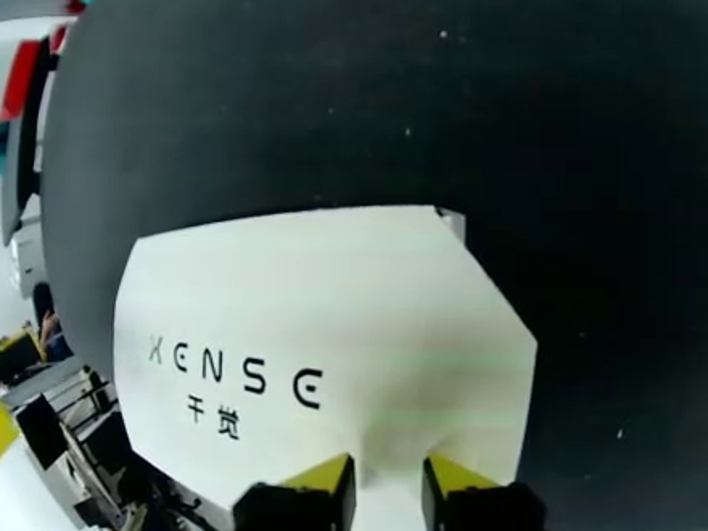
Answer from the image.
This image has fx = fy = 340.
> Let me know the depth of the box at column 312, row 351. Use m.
That's 0.118 m.
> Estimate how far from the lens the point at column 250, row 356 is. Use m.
About 0.131 m from the camera.
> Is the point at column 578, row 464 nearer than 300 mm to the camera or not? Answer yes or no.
yes
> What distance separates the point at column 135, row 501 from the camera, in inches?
It's about 73.3 in away.
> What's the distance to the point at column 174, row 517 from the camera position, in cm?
I'd estimate 202.2 cm.
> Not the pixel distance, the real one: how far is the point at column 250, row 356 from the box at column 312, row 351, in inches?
Close to 1.2 in.
